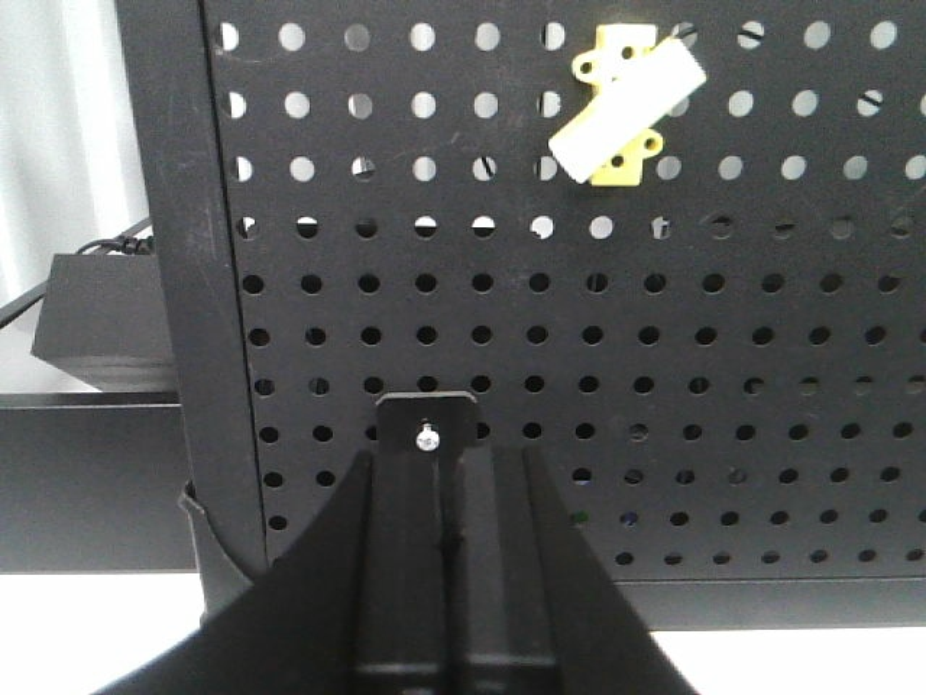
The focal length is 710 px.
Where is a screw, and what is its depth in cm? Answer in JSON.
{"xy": [427, 440], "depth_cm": 21.0}
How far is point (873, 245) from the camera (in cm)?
19.1
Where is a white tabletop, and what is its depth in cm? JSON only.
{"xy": [810, 660], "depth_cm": 23.5}
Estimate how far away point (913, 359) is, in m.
0.204
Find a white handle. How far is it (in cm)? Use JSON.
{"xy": [627, 109], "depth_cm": 16.4}
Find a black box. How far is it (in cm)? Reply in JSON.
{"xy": [102, 317], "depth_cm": 25.3}
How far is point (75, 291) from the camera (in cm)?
25.8
